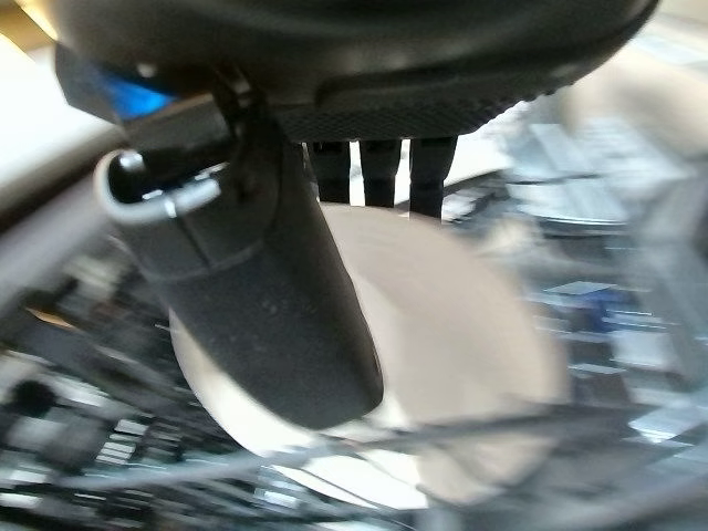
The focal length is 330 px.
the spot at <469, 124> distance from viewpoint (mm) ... 73
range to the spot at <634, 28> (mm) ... 47
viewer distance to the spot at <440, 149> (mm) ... 115
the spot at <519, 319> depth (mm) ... 108
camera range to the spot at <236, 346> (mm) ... 69
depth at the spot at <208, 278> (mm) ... 58
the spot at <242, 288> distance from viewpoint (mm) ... 60
